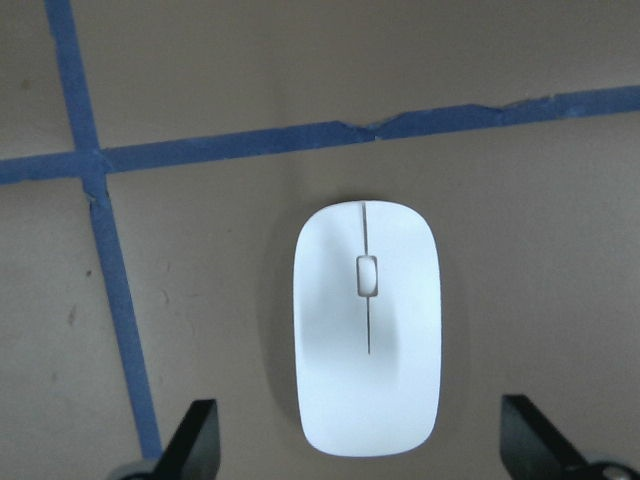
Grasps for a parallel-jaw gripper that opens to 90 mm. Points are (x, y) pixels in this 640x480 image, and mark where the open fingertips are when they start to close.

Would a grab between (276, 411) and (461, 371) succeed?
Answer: Yes

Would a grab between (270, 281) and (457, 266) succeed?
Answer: Yes

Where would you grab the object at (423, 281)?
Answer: [[272, 329], [458, 327]]

